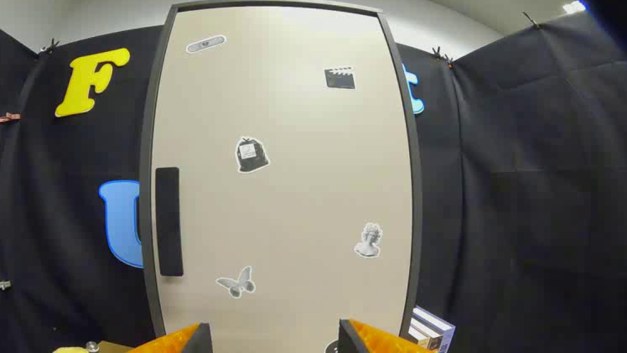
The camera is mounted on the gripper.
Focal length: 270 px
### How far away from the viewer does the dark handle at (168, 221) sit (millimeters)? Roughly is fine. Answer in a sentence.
It's roughly 282 mm from the lens.

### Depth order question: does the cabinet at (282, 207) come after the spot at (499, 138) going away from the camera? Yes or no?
No

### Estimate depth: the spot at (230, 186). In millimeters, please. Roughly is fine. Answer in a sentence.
The spot at (230, 186) sits about 312 mm away.

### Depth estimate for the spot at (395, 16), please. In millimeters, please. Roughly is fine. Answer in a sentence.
That's 1107 mm.

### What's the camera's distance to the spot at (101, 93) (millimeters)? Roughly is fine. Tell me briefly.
Somewhere near 693 mm.

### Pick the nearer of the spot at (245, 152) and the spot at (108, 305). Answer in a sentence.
The closer one is the spot at (245, 152).

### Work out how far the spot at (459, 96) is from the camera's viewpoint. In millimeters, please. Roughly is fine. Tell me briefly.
Close to 1012 mm.

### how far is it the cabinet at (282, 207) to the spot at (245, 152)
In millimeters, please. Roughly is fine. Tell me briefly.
Somewhere around 88 mm.

